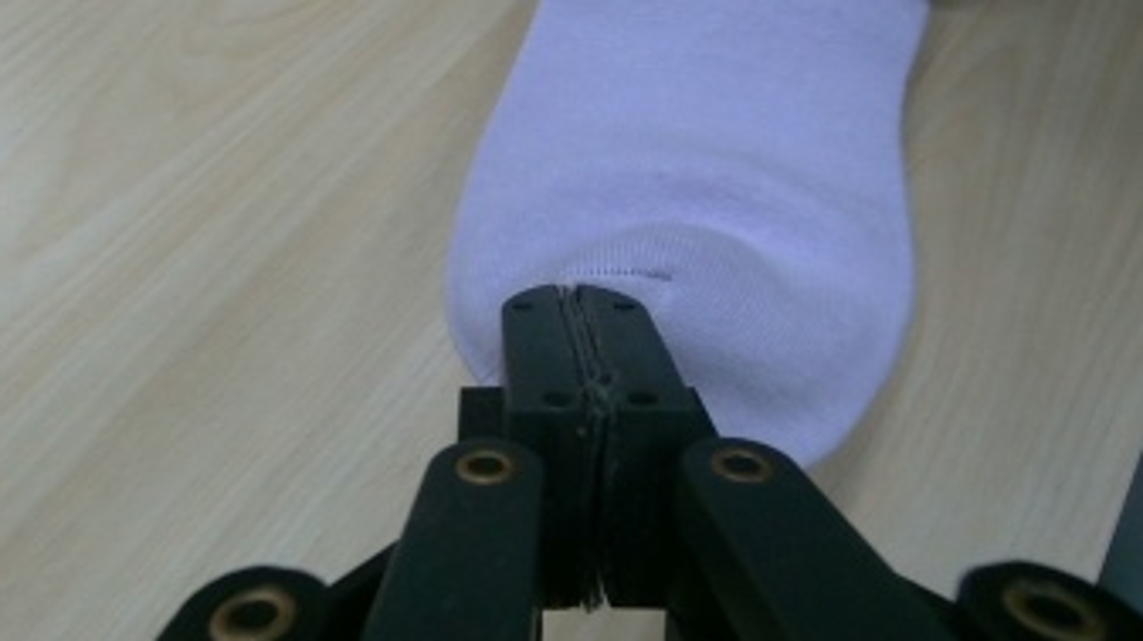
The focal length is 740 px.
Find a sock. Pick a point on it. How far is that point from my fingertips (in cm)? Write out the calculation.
Where the fingertips would meet: pixel (571, 344), depth ≈ 11.4 cm
Sock: pixel (686, 174), depth ≈ 15.9 cm
Ahead = object depth - fingertip depth = 15.9 - 11.4 = 4.5 cm
Right of the fingertips ≈ 2.9 cm
Down from the fingertips ≈ -3.4 cm
Straight-line distance = √(ahead² + right² + down²) = √(4.5² + 2.9² + (-3.4)²) = 6.3 cm
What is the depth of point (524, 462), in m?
0.073
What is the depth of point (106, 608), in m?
0.148
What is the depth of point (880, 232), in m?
0.161
